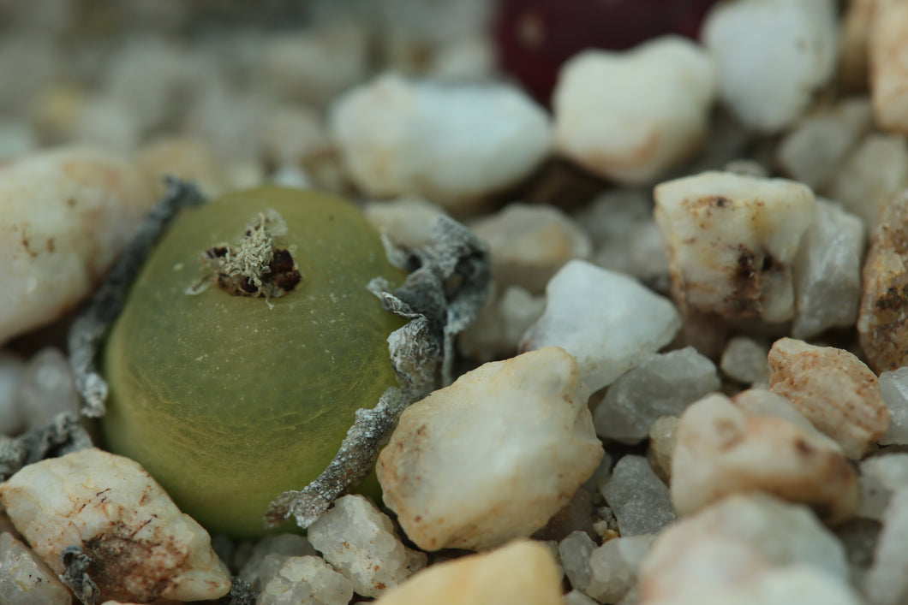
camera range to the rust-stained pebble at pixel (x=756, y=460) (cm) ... 3.7
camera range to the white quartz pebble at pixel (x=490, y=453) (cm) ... 4.1
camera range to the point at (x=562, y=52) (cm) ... 6.5
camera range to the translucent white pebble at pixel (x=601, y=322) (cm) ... 4.8
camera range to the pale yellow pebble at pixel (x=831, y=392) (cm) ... 4.2
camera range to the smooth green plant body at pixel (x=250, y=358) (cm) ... 4.5
